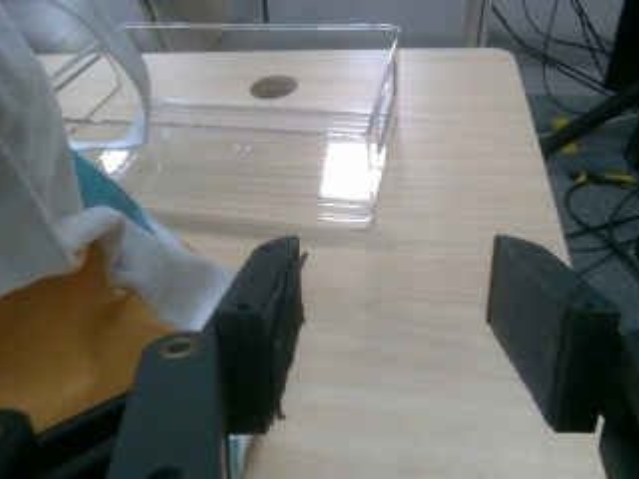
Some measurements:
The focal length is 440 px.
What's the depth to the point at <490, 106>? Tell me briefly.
Relative to the camera, the point at <490, 106> sits at a depth of 39.0 cm.

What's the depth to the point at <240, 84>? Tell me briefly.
Relative to the camera, the point at <240, 84> sits at a depth of 47.0 cm.

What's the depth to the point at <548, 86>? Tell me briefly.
Relative to the camera, the point at <548, 86> sits at a depth of 153.8 cm.

